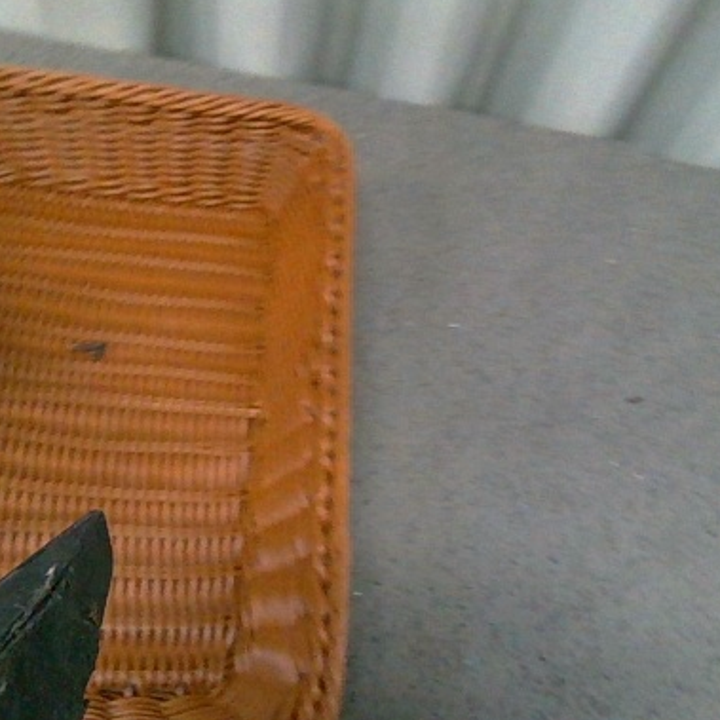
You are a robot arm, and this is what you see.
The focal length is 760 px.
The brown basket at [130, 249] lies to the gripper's left.
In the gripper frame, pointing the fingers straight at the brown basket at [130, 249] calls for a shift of 5 inches to the left and 3 inches down.
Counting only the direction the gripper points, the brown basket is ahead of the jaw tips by 13 inches.
